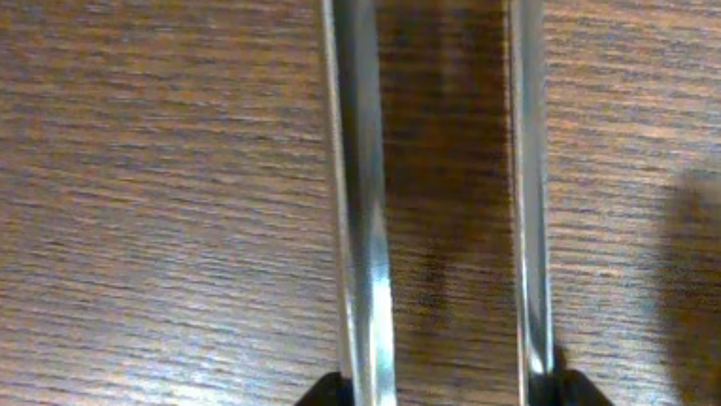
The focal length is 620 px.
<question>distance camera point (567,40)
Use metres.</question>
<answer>0.08 m</answer>
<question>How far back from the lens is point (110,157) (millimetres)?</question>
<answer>99 mm</answer>
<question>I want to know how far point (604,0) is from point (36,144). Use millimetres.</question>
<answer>86 mm</answer>
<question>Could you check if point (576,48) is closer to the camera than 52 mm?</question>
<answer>no</answer>
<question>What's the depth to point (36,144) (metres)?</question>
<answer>0.10 m</answer>
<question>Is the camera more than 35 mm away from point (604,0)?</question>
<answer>yes</answer>
